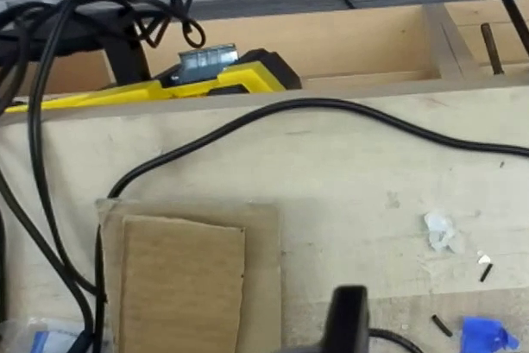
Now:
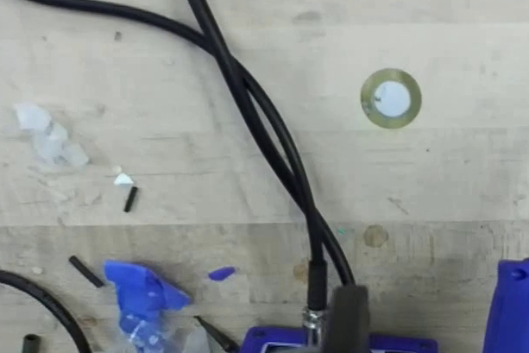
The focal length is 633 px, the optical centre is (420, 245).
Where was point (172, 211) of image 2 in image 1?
[513, 279]
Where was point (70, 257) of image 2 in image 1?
[432, 316]
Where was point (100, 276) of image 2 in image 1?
[451, 328]
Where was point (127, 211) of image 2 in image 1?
[481, 280]
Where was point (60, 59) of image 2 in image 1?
[458, 182]
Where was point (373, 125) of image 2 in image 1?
out of view
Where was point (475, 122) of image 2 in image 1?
out of view
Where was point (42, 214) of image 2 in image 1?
[419, 287]
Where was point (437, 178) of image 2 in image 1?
out of view
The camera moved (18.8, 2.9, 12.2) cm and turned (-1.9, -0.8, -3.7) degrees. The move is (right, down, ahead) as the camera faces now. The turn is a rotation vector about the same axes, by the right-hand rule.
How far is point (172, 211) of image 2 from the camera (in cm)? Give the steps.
In image 1: (513, 279)
Lens distortion: small
Corrected for the turn = (513, 279) rotated by (1.9, 0.8, 3.7) degrees = (520, 264)
Shift in x = 520 − 172 = 348 px
Pixels from centre = 520 − 420 = 100 px
Depth = (focal length × move right − pixels from centre × move ahead) / shift = (633 × 18.8 − 100 × 12.2) / 348 = (11900.4 − 1220) / 348 = 10680.4 / 348 = 30.7 cm
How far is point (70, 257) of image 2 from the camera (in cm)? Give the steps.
In image 1: (432, 316)
Lens distortion: small
Corrected for the turn = (432, 316) rotated by (1.9, 0.8, 3.7) degrees = (437, 296)
Shift in x = 437 − 70 = 367 px
Pixels from centre = 437 − 420 = 17 px
Depth = (focal length × move right − pixels from centre × move ahead) / shift = (633 × 18.8 − 17 × 12.2) / 367 = (11900.4 − 207.4) / 367 = 11693 / 367 = 31.9 cm
